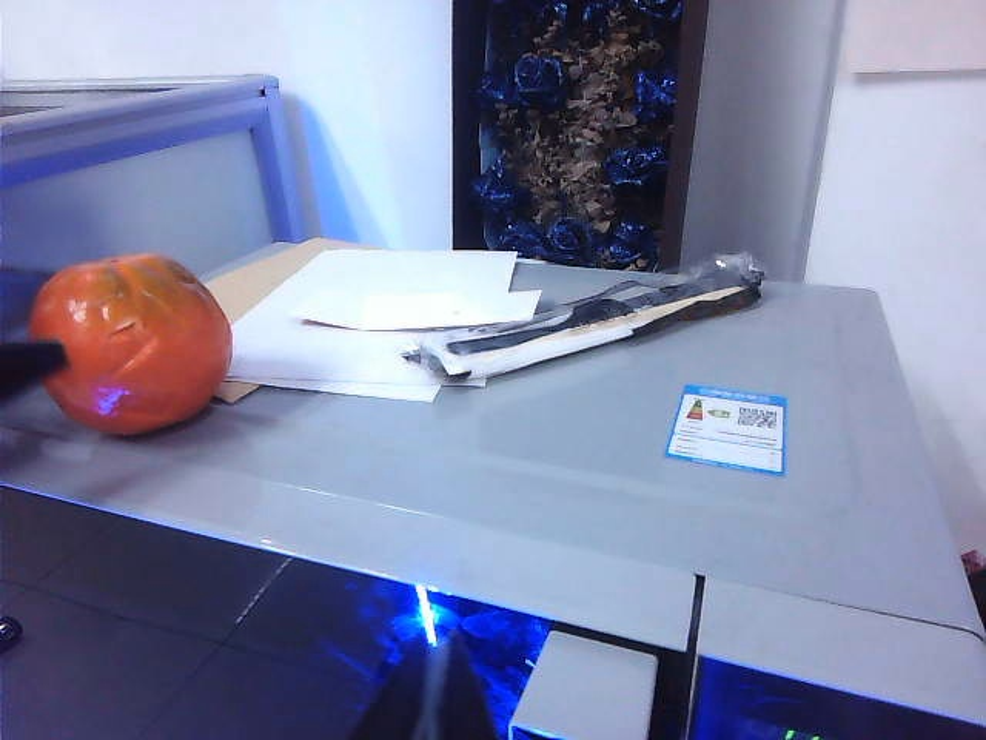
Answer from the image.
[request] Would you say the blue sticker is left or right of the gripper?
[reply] Right.
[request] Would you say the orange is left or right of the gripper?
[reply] Left.
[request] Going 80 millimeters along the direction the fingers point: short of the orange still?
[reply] Yes.
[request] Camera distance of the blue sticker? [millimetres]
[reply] About 296 millimeters.
